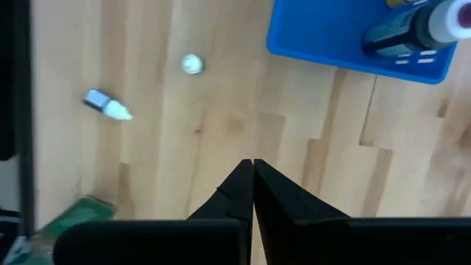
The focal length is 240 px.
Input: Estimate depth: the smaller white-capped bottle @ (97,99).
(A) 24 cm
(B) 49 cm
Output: A
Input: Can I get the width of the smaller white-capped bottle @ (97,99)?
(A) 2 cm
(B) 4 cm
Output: A
